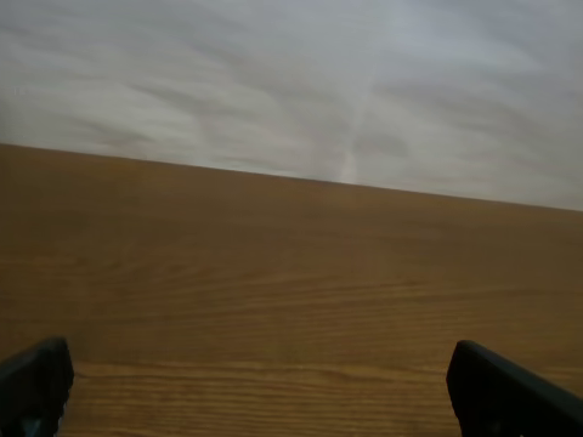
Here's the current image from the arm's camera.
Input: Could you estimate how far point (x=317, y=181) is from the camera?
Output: Estimated at 27 inches.
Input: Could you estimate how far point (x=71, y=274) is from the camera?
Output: Estimated at 14 inches.
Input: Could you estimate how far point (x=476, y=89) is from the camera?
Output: Estimated at 26 inches.
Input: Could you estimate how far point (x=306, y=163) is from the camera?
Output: Estimated at 26 inches.
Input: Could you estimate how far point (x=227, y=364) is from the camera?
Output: Estimated at 12 inches.
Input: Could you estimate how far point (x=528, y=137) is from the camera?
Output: Estimated at 29 inches.
